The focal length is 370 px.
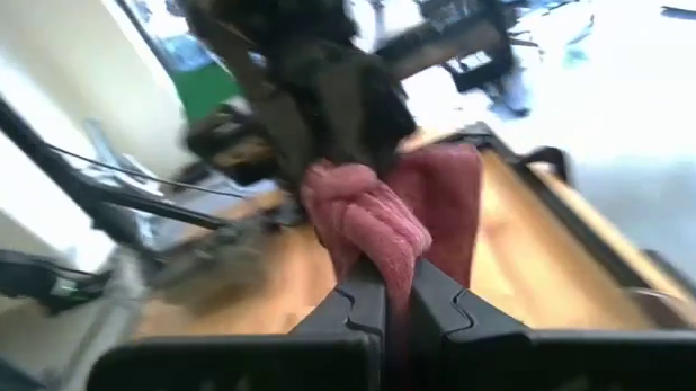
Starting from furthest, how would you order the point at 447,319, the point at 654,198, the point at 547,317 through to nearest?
the point at 654,198, the point at 547,317, the point at 447,319

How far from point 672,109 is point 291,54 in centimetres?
246.3

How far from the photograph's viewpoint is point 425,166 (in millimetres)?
157

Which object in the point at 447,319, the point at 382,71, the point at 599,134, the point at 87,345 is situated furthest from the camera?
the point at 87,345

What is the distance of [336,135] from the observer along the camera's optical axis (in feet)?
0.550

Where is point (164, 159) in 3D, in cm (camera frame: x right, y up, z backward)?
(-171.9, 33.9, -346.0)

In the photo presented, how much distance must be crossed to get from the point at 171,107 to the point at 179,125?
0.176 metres

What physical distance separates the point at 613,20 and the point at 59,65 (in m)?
4.603

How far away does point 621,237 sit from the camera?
1.384 ft

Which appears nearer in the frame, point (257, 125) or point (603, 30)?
point (257, 125)

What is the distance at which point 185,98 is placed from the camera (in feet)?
10.936

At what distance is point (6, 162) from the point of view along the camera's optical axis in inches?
102.73

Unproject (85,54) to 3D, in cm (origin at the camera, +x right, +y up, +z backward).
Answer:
(-218.3, 116.9, -305.1)

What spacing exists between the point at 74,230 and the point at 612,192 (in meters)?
3.602

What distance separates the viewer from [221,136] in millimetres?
209

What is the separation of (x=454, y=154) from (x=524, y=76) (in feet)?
10.444

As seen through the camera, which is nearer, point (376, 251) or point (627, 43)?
point (376, 251)

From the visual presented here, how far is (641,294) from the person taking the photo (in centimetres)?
36.5

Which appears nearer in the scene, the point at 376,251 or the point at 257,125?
the point at 376,251

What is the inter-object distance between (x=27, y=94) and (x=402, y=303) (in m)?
3.874

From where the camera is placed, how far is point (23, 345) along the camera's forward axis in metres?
2.510

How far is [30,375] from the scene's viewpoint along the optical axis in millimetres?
2125

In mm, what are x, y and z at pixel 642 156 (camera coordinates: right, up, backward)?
(1424, 190, -1712)
